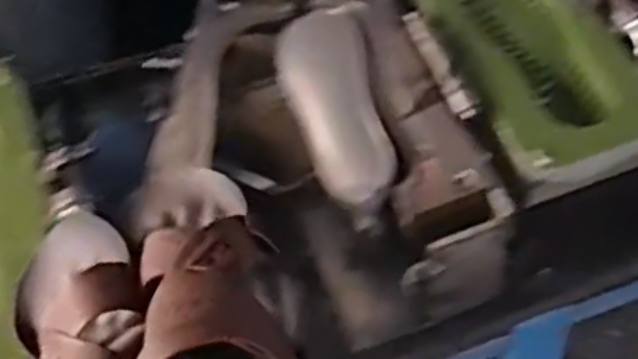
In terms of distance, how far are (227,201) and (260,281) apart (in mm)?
71

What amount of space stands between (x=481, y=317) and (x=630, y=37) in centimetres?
34.6

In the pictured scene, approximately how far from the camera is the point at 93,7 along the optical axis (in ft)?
4.461

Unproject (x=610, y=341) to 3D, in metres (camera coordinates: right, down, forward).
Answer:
(0.536, 0.299, 1.513)

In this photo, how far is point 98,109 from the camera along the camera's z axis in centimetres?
105.9

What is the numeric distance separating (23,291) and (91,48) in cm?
81.5

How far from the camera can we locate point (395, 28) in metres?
0.913

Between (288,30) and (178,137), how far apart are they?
0.179 m

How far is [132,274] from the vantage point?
0.638 metres

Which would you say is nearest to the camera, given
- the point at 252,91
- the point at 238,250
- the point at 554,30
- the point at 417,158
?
the point at 238,250

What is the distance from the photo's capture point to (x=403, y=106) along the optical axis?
0.837 meters

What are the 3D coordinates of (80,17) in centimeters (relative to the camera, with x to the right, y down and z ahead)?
(-36.1, -25.1, 133.1)

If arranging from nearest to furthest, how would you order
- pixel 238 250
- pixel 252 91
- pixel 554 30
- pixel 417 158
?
pixel 238 250 → pixel 417 158 → pixel 554 30 → pixel 252 91

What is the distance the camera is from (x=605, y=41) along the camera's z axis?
888 mm

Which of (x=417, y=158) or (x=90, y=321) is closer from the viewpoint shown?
(x=90, y=321)

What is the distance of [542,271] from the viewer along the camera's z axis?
901 millimetres

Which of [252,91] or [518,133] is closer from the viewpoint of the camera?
[518,133]

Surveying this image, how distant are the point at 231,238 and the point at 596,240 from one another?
0.449 meters

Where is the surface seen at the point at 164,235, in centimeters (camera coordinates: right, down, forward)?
(-11.3, 4.0, 65.2)

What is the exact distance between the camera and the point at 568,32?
0.908m

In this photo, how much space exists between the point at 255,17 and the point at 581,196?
16.23 inches

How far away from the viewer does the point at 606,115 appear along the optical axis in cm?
82.7

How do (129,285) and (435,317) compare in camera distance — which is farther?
(435,317)
